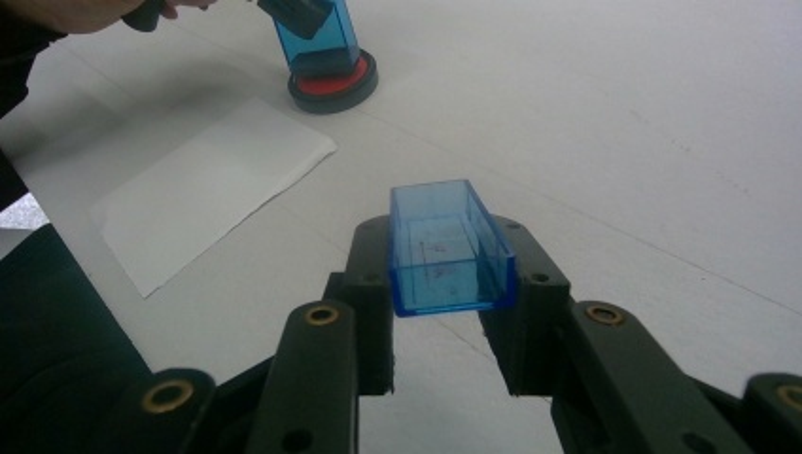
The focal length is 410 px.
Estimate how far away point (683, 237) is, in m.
0.196
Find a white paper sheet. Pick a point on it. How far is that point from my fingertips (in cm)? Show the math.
Where the fingertips would meet: pixel (432, 250), depth: about 11.2 cm
White paper sheet: pixel (174, 210), depth: about 26.9 cm
Forward = object depth - fingertip depth = 26.9 - 11.2 = 15.7 cm
Right of the fingertips: about -15.7 cm
Down from the fingertips: about -1.7 cm
Distance = sqrt(forward^2 + right^2 + down^2) = sqrt(15.7^2 + (-15.7)^2 + (-1.7)^2) = 22.3 cm
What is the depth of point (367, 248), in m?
0.091
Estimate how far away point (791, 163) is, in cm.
20.9
